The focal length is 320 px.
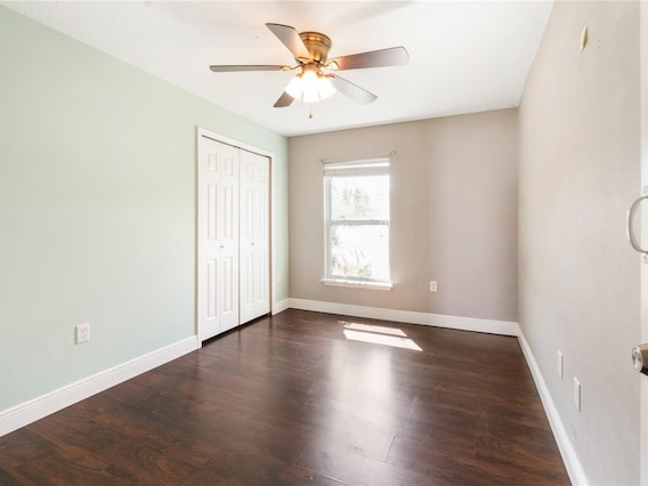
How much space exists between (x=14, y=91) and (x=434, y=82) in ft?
9.77

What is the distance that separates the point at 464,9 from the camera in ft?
6.06

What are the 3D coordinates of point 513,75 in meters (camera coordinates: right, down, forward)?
(1.59, -1.39, 2.64)

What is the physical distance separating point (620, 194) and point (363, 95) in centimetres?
175

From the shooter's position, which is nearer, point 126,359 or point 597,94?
point 597,94

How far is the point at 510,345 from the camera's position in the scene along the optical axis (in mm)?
3127

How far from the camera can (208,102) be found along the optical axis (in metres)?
3.17

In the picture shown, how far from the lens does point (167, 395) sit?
7.36 feet

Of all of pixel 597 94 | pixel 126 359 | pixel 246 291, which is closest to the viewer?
pixel 597 94

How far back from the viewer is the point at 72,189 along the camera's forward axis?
214 cm

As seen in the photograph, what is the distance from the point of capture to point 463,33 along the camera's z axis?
207cm

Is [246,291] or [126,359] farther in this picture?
[246,291]

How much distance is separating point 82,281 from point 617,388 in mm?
2884

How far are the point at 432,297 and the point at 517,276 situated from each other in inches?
35.4

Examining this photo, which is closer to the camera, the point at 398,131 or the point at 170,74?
the point at 170,74

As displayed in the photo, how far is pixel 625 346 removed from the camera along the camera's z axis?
957 millimetres

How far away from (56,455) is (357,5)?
2937 mm

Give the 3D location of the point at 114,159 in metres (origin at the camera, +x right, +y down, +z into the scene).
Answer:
(-1.58, -0.63, 2.39)

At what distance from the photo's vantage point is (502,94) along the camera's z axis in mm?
2994

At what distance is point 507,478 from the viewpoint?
1470 mm

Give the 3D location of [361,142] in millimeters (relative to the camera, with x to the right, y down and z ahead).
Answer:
(474, -1290, 4043)

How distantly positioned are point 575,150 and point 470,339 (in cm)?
238

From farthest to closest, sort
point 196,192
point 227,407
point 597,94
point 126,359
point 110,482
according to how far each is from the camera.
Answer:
point 196,192 → point 126,359 → point 227,407 → point 110,482 → point 597,94
